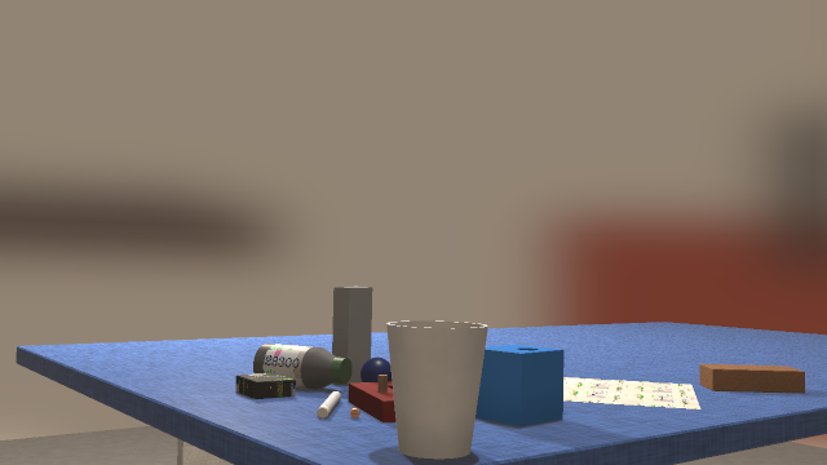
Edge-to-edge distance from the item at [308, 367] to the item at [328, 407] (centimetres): 3.7
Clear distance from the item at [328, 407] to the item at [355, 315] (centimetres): 9.6
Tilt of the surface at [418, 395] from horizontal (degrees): 83
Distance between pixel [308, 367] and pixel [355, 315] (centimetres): 10.0
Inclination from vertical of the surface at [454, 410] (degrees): 7
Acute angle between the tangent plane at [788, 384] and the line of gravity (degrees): 0
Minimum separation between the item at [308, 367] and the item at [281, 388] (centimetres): 0.6
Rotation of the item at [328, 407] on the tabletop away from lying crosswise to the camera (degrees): 88
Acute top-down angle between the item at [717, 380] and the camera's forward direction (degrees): 88
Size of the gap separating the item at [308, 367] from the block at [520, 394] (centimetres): 19.8
